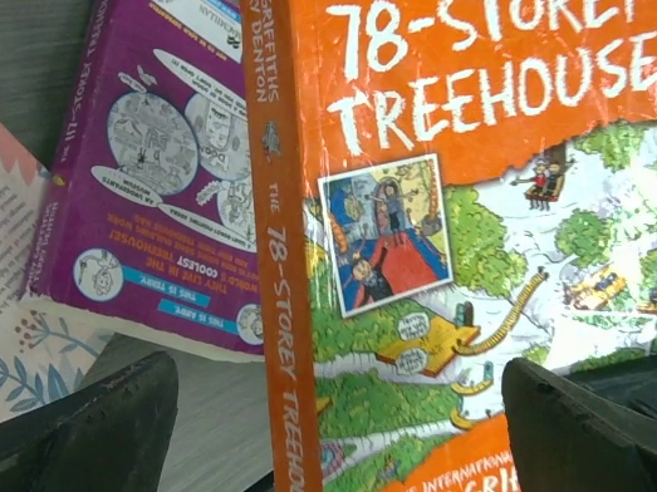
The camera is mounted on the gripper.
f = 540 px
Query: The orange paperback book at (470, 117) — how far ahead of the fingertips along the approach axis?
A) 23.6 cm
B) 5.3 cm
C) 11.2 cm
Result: B
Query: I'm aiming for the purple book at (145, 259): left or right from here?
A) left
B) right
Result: A
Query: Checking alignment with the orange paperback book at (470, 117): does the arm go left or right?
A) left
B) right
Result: B
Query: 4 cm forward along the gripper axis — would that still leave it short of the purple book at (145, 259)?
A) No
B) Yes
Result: B
